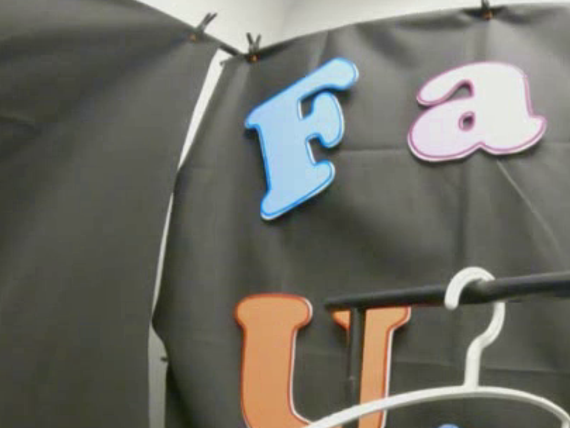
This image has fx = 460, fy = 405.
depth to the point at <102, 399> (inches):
25.9
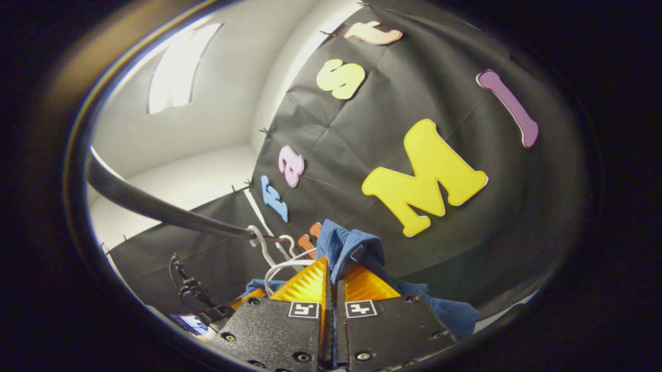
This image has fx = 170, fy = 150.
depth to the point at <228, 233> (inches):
7.0
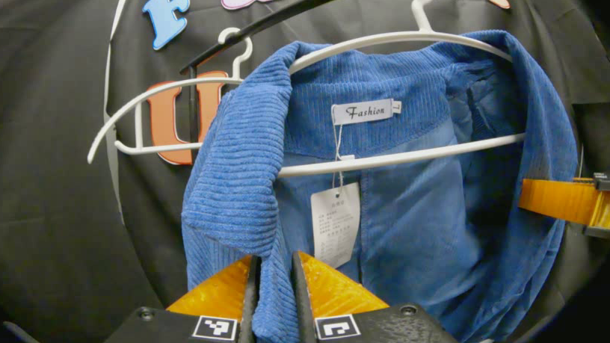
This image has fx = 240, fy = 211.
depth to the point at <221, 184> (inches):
3.7
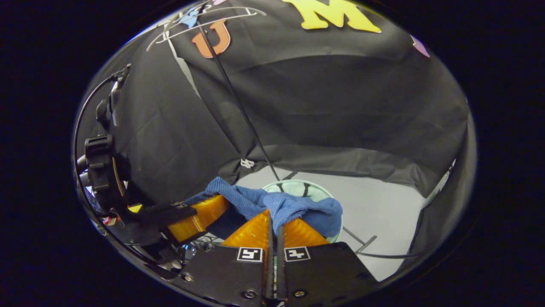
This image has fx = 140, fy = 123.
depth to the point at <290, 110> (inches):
27.0
